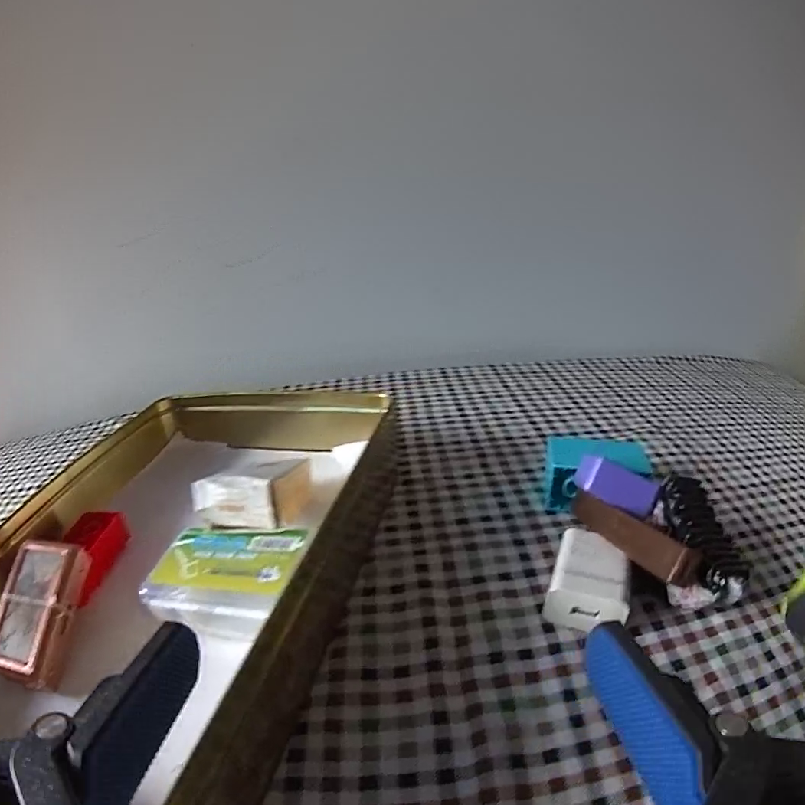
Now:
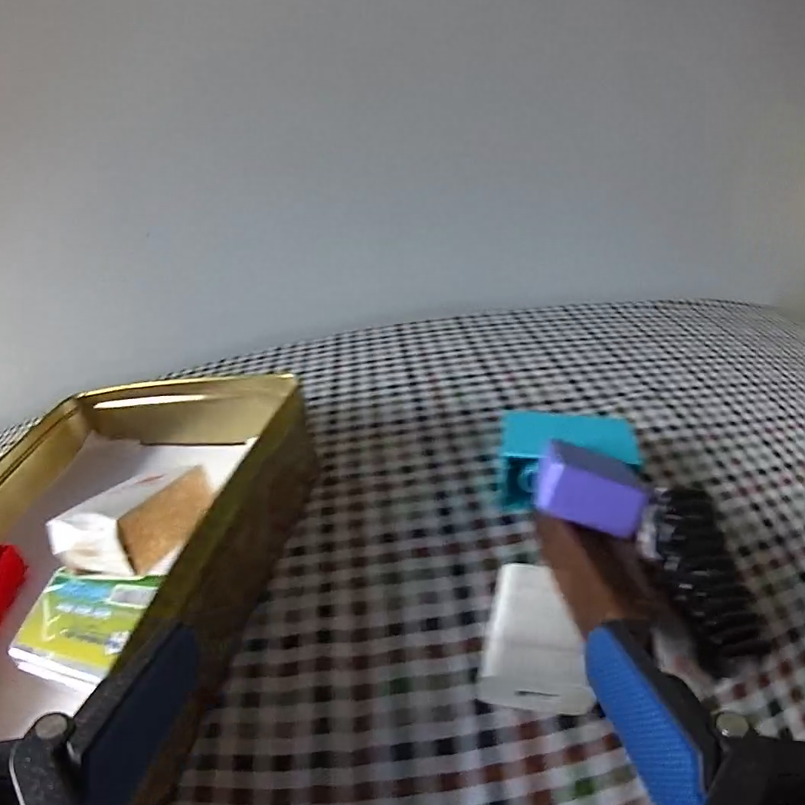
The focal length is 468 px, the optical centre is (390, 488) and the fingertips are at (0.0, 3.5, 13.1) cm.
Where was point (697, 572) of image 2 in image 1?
[696, 529]
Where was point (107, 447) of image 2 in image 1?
[194, 446]
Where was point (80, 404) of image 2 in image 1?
[174, 404]
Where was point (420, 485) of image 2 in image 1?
[481, 487]
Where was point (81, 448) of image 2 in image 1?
[167, 445]
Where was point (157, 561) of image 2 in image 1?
[292, 520]
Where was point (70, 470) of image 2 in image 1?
[158, 462]
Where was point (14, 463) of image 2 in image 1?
[107, 450]
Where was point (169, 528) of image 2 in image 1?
[296, 498]
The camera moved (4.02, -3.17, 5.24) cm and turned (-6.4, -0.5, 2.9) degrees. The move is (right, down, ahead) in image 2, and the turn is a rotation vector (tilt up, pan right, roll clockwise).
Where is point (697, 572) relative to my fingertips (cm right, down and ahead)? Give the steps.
Match in image 1: (696, 529)
Lens distortion: too large to triangulate
Depth by eye ≈ 10.6 cm
Right of the camera ≈ 8.3 cm
Down from the camera ≈ 2.3 cm
Offset = (right, down, depth) - fingertips = (8.3, 2.3, 10.6) - (0.0, 3.5, 13.1) = (8.3, -1.2, -2.5) cm
Would closing now pinch that exact spot? no
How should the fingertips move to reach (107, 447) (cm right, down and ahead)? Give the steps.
Match in image 1: (194, 446)
Lens distortion: too large to triangulate
Depth by eye ≈ 25.5 cm
Right of the camera ≈ -17.8 cm
Down from the camera ≈ -2.6 cm
Offset = (right, down, depth) - fingertips = (-17.8, -2.6, 25.5) - (0.0, 3.5, 13.1) = (-17.8, -6.1, 12.4) cm
Would closing now pinch that exact spot? no
